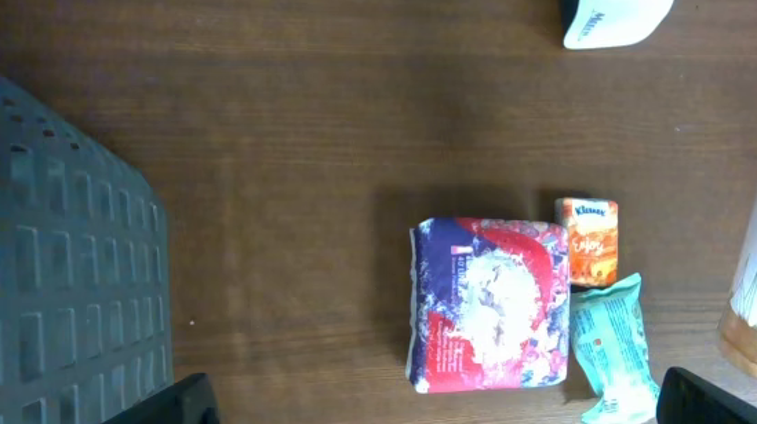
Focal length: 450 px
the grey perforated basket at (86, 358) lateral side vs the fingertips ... Left
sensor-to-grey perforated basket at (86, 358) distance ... 9 in
